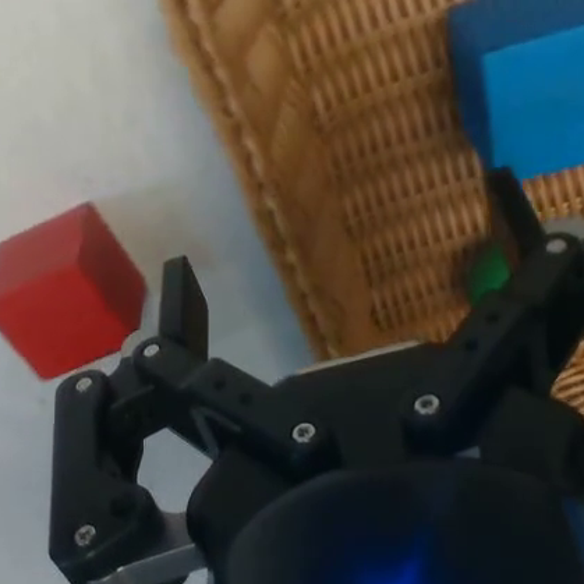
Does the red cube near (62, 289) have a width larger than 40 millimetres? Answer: Yes.
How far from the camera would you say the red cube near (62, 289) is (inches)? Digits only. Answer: 13.4
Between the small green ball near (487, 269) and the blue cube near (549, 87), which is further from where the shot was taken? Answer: small green ball
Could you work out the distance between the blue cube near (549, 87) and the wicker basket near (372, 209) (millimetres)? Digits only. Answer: 102
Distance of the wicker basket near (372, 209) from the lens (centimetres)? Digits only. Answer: 36.2
